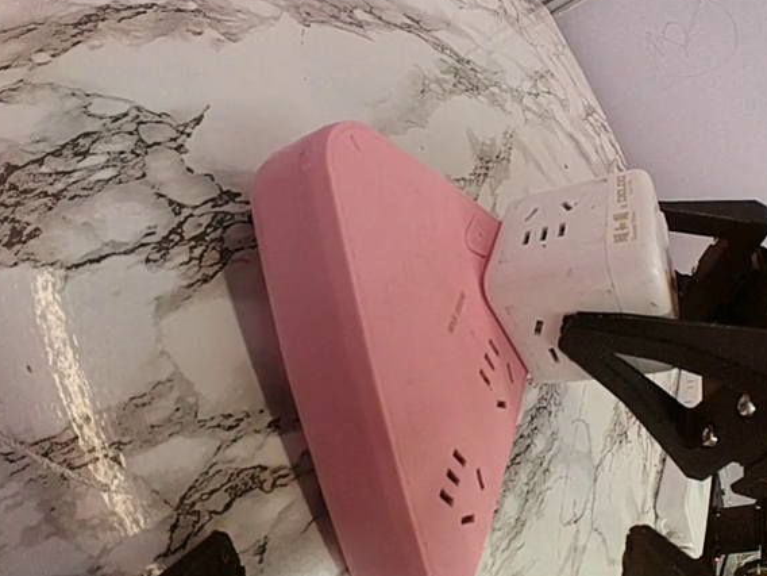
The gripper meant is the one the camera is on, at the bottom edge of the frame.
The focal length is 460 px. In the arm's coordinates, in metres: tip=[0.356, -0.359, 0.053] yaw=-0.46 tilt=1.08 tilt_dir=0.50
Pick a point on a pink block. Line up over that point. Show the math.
Pink block: pixel (408, 376)
Going straight down, the gripper lands at: (371, 553)
Offset right in the image: about -0.003 m
Offset up in the image: about 0.043 m
Image right, in the arm's axes = (cos(yaw), sin(yaw)) = (cos(-0.46), sin(-0.46)) = (0.896, -0.444)
Image up, in the arm's axes = (-sin(yaw), cos(yaw)) = (0.444, 0.896)
Move = offset right * image right + offset up * image up = -0.003 * (0.896, -0.444) + 0.043 * (0.444, 0.896) = (0.016, 0.040) m
Target = tip + move = (0.356, -0.359) + (0.016, 0.040) = (0.372, -0.319) m
Length of the move = sqrt(0.016^2 + 0.040^2) = 0.043 m
Already lined up (within 0.02 m)? 0.043 >= 0.02, so no
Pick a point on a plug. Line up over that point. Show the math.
Plug: pixel (578, 248)
Going straight down, the gripper lands at: (371, 553)
Offset right in the image: about 0.047 m
Offset up in the image: about 0.089 m
Image right, in the arm's axes = (cos(yaw), sin(yaw)) = (cos(-0.46), sin(-0.46)) = (0.896, -0.444)
Image up, in the arm's axes = (-sin(yaw), cos(yaw)) = (0.444, 0.896)
Move = offset right * image right + offset up * image up = 0.047 * (0.896, -0.444) + 0.089 * (0.444, 0.896) = (0.082, 0.059) m
Target = tip + move = (0.356, -0.359) + (0.082, 0.059) = (0.438, -0.300) m
Length of the move = sqrt(0.082^2 + 0.059^2) = 0.101 m
Already lined up (within 0.02 m)? 0.101 >= 0.02, so no
